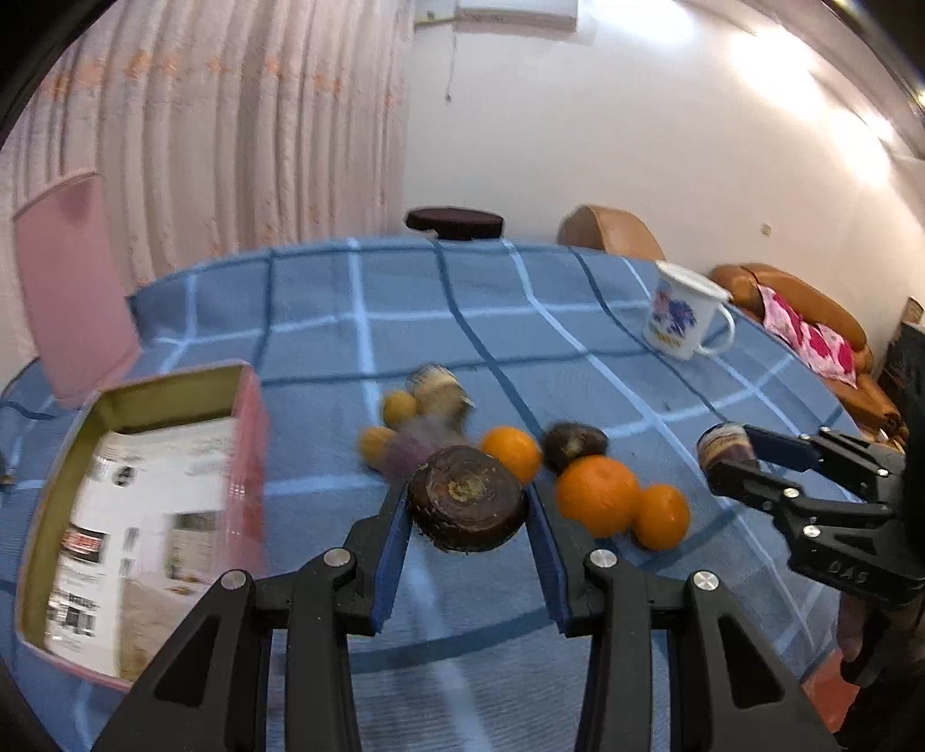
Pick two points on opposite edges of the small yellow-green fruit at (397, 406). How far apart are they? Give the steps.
Real span ≈ 2.4 cm
Edges: (382, 418), (412, 396)
Span in pixels = sqrt((412 - 382)^2 + (418 - 396)^2) = 37 px
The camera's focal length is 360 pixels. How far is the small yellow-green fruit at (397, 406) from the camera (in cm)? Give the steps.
Depth = focal length * real span / span in pixels = 360 * 2.4 / 37 = 23.4 cm
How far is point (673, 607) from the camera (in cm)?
6.1
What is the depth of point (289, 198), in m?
1.20
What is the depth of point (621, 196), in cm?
207.9
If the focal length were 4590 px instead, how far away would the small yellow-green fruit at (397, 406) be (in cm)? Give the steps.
Depth = focal length * real span / span in pixels = 4590 * 2.4 / 37 = 297.7 cm
